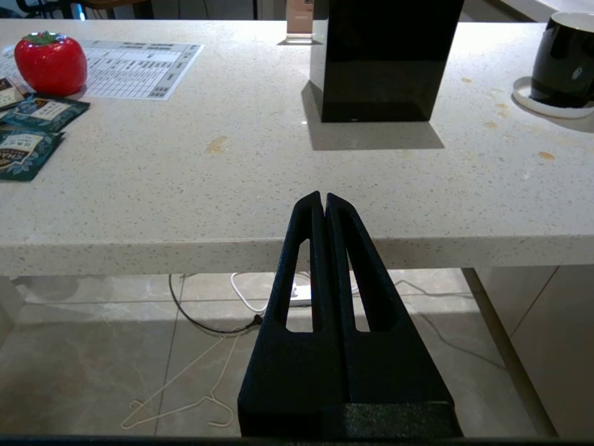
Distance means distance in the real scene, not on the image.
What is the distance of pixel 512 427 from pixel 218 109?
1.156 m

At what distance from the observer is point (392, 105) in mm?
480

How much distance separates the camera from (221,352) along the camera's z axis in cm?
123.5

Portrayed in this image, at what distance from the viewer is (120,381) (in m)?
1.155

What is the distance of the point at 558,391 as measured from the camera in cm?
96.5

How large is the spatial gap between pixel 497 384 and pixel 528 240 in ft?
3.343

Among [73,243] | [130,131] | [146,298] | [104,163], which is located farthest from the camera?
[146,298]

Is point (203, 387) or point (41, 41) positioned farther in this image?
point (203, 387)

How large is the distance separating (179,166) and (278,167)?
0.339 feet

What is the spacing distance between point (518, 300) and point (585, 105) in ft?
2.557

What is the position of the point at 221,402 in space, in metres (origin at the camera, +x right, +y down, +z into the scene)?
(-0.217, 0.518, 1.125)

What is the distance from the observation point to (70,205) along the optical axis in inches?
14.07

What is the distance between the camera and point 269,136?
462 millimetres

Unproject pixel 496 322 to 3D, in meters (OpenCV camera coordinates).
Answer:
(0.669, 0.334, 1.323)

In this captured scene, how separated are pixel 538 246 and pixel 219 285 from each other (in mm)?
1188

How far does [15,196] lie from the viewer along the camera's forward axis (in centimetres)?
36.4

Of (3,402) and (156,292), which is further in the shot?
(156,292)

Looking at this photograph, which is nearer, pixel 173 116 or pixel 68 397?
pixel 173 116

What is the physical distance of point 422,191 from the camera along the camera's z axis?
15.41 inches

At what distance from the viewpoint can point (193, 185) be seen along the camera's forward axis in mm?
386

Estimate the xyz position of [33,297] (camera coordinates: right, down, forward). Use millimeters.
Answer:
(-932, 264, 1362)

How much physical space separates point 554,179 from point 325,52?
276 millimetres

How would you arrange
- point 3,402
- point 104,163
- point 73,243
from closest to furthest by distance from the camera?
1. point 73,243
2. point 104,163
3. point 3,402
